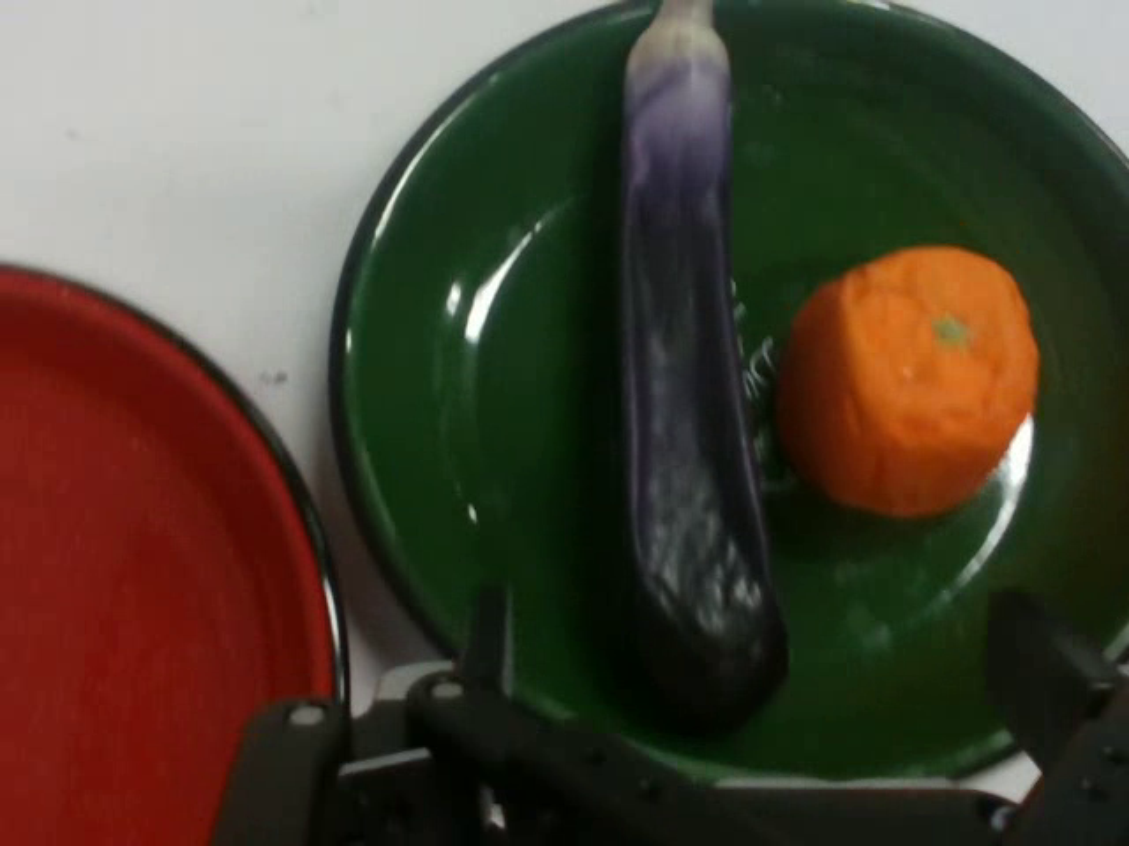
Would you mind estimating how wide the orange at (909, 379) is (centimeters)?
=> 6.3 cm
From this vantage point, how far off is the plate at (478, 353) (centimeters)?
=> 30.1 cm
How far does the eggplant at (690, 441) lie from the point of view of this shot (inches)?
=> 10.1 in
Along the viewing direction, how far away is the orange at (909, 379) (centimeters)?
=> 25.4 cm
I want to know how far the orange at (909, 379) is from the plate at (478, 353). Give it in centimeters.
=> 11.6 cm
